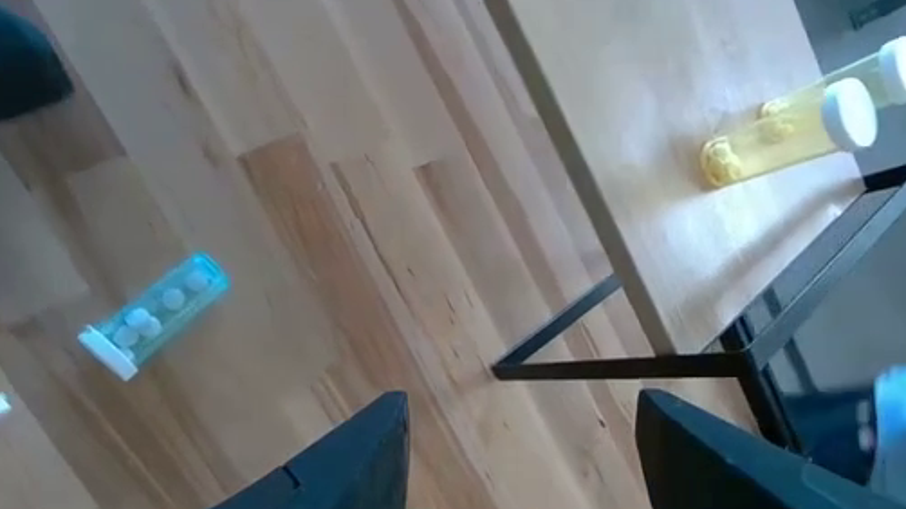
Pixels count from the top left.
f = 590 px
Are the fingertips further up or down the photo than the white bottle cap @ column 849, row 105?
In the photo, the fingertips appear further down.
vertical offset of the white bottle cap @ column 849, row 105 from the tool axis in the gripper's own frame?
It's 5.2 cm up in the gripper's frame.
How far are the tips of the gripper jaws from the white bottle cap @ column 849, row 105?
Distance is 18.8 cm.
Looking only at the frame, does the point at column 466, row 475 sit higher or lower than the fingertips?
In the frame, the point at column 466, row 475 appears lower than the fingertips.
